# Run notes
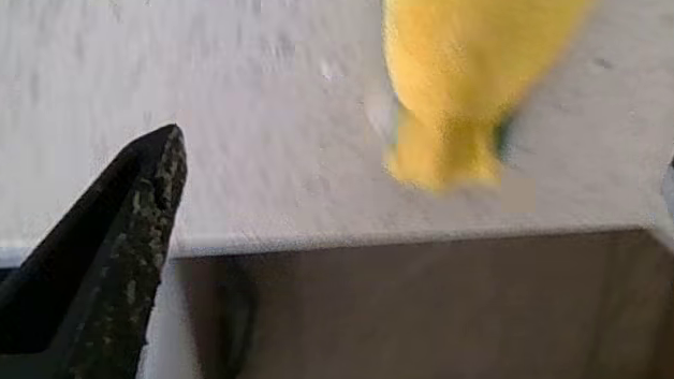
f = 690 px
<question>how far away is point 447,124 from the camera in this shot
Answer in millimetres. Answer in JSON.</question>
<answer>{"estimate_mm": 209}</answer>
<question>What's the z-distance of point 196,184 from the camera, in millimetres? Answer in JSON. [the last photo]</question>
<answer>{"estimate_mm": 227}</answer>
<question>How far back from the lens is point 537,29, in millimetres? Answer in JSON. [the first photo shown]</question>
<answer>{"estimate_mm": 201}</answer>
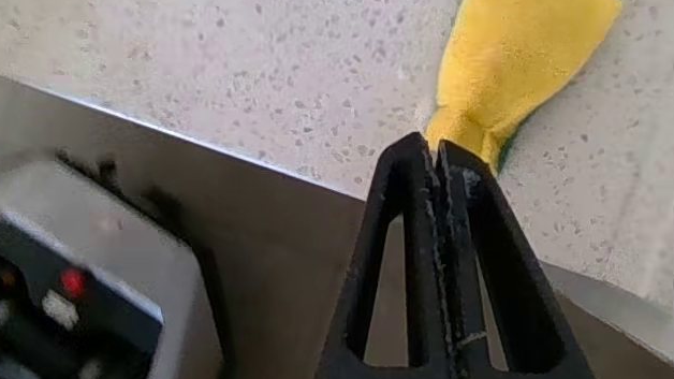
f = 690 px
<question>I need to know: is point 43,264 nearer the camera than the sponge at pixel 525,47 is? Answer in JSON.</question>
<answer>{"estimate": false}</answer>
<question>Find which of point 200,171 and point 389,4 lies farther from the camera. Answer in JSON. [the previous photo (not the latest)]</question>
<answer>{"estimate": "point 200,171"}</answer>
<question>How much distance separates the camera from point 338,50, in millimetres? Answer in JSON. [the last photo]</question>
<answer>{"estimate_mm": 318}</answer>
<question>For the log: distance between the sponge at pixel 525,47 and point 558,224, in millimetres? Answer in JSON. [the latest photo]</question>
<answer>{"estimate_mm": 78}</answer>
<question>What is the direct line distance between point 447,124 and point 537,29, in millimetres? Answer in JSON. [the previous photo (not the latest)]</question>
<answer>{"estimate_mm": 38}</answer>
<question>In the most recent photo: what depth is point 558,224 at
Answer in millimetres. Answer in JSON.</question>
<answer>{"estimate_mm": 297}</answer>
